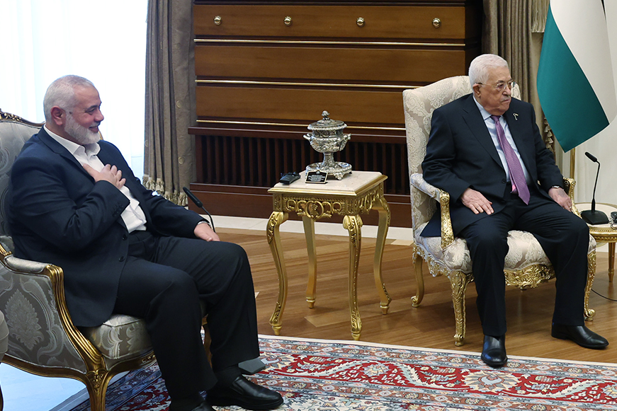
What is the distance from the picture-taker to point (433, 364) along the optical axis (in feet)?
11.7

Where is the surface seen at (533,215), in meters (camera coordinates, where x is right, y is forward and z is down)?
(1.02, 3.89, 0.04)

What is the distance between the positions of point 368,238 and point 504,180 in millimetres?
1684

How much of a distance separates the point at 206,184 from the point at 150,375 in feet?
9.53

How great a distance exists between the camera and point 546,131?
569 cm

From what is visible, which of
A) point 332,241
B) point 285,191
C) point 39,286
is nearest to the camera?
point 39,286

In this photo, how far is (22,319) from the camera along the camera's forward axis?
116 inches

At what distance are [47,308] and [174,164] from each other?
366 centimetres

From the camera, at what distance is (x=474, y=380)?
11.1 ft

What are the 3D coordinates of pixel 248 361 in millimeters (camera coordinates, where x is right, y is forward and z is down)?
(-238, 3449, 623)

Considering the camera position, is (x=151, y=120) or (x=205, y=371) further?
(x=151, y=120)

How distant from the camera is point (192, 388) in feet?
9.59

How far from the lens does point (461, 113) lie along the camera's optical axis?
4.01 meters

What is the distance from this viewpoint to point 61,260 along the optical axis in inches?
118

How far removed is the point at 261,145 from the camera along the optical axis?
612 centimetres

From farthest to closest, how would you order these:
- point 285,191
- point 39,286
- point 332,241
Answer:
point 332,241
point 285,191
point 39,286

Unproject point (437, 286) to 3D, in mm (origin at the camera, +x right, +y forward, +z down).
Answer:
(694, 4643, 439)

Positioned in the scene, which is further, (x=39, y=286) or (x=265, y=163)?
(x=265, y=163)

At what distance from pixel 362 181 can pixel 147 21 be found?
3003mm

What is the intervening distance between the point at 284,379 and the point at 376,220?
258 cm

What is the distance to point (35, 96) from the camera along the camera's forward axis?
7.39 meters

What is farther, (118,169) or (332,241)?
(332,241)

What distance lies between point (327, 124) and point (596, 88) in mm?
1554
